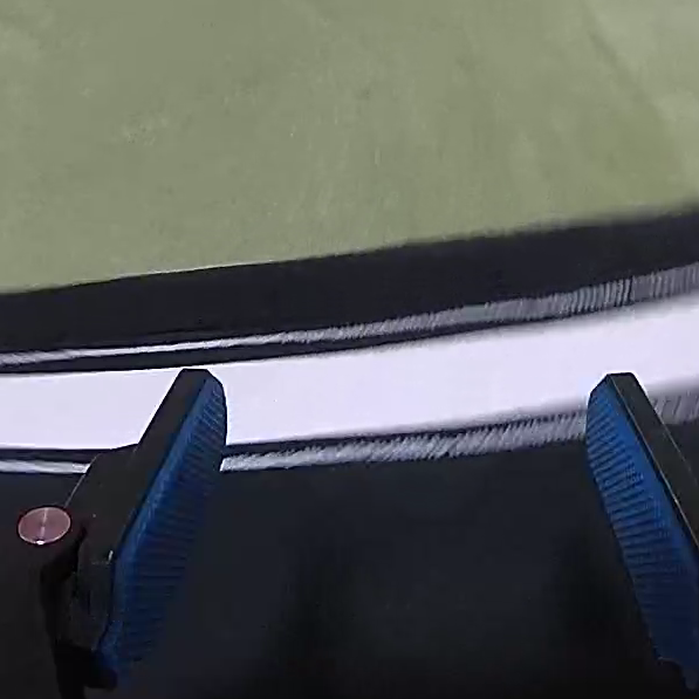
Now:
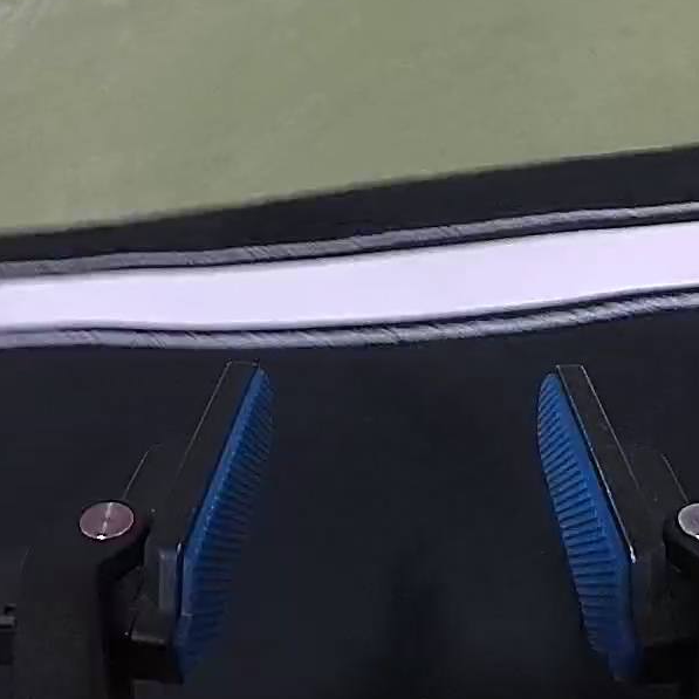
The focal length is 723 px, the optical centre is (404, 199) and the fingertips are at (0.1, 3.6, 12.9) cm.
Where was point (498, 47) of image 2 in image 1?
[229, 109]
